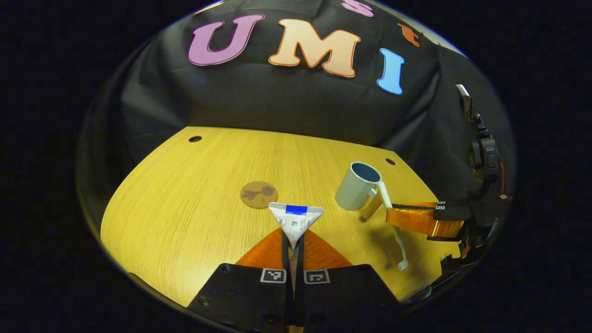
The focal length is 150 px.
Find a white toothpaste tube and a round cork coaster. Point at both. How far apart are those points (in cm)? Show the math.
White toothpaste tube: at (297, 218), depth ~ 13.0 cm
Round cork coaster: at (257, 192), depth ~ 32.9 cm
Offset across the image ~ 8.9 cm
Depth offset = 32.9 - 13.0 = 19.9 cm
Straight-line distance = sqrt(offset across the image**2 + depth offset**2) = sqrt(8.9**2 + 19.9**2) = 21.8 cm
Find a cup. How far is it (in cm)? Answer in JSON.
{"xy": [362, 186], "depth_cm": 27.5}
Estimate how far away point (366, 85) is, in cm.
48.0
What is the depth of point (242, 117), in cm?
55.6
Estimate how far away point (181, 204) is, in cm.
24.4
